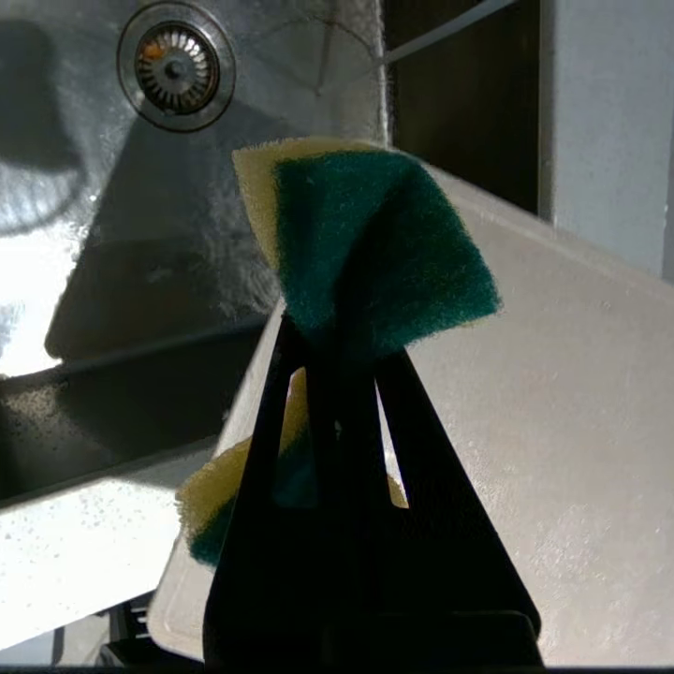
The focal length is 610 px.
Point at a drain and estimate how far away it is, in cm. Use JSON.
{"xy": [173, 48], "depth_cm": 57.9}
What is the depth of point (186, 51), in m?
0.584
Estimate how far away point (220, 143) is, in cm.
61.2
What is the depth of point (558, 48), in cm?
50.5
